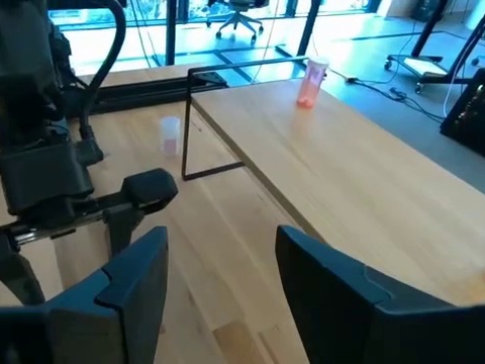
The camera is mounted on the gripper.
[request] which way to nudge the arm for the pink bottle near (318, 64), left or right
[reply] Right
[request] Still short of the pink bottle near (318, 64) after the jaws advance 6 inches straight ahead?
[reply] Yes
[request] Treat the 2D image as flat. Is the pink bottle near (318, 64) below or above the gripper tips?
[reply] Above
